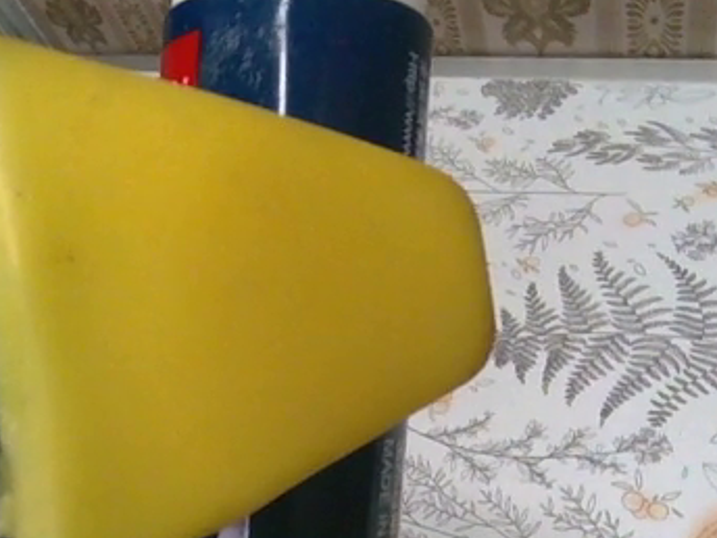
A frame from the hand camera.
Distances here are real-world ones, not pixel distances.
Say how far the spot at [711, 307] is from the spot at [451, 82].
23.8 cm
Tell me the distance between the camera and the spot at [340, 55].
6.9 cm
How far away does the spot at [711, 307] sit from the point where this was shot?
42.0 cm
